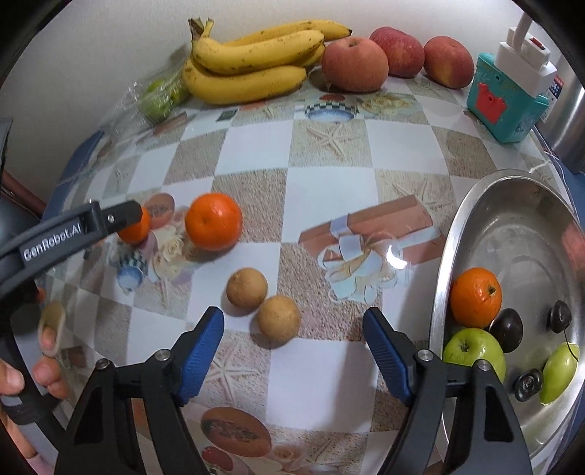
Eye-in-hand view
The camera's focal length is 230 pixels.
Q: How far away does pixel (434, 142) sit from the point where this was shot?
A: 15.4cm
Q: How far would I have to move to get from pixel (328, 209) to pixel (193, 217) in a straight line?
A: 9.1cm
Q: Determine the distance from pixel (335, 106) to pixel (350, 389).
A: 23.9cm
Q: Which has the larger distance to the camera, pixel (193, 217) or pixel (294, 194)?
A: pixel (294, 194)
Q: I'd like the distance from the camera to pixel (335, 106).
A: 18.7cm
Q: How long would a straight line from pixel (294, 194) to pixel (139, 193) be?
A: 17.9cm
Q: How far into the scene is pixel (139, 193), counting from the camera?
A: 20.4cm
Q: Is the distance from the camera to pixel (350, 389) smaller than the distance from the camera to pixel (328, 209)? (yes/no)
A: yes
